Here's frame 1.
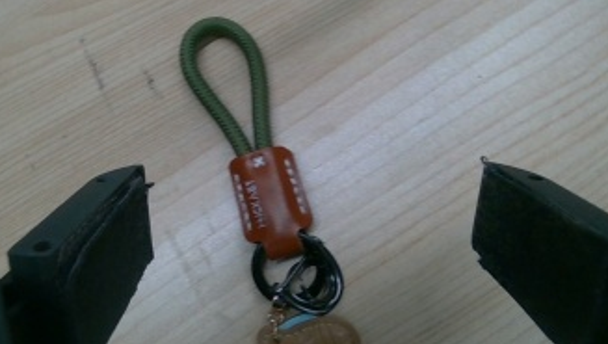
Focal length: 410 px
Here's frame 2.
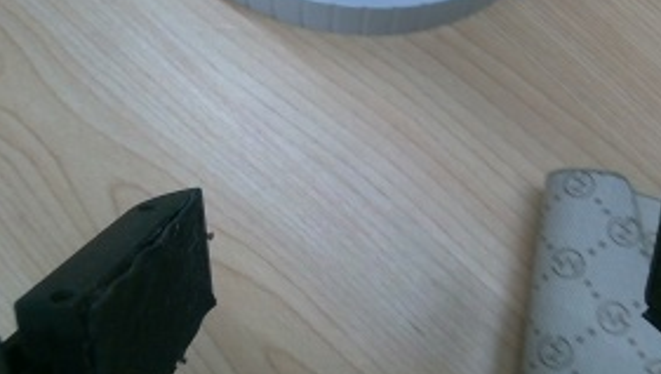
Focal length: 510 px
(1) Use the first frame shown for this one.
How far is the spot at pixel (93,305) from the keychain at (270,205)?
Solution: 8.3 cm.
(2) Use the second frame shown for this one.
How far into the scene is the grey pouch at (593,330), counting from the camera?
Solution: 12.7 cm.
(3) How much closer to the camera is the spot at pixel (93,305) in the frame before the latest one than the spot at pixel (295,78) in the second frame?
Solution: 10.2 cm.
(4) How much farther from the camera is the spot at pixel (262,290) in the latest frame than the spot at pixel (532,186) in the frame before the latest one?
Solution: 6.7 cm.
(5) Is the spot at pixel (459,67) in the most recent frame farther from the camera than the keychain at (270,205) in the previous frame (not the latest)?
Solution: Yes.
